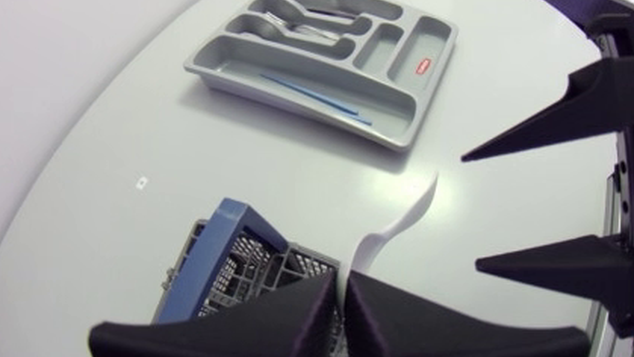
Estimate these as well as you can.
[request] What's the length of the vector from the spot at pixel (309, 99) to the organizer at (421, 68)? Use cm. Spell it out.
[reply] eighteen centimetres
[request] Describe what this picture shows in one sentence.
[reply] Dark gripper fingers are seen over a white table, with a white plastic utensil, a blue and grey basket, and a grey cutlery tray holding some utensils.
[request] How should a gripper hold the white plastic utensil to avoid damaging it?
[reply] Gently, by the handle
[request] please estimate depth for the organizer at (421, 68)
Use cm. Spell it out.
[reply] forty-nine centimetres
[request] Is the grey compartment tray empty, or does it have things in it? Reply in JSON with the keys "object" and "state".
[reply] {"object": "grey compartment tray", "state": "has things in it"}
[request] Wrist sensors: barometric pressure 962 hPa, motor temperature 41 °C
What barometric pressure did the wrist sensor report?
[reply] 962 hPa
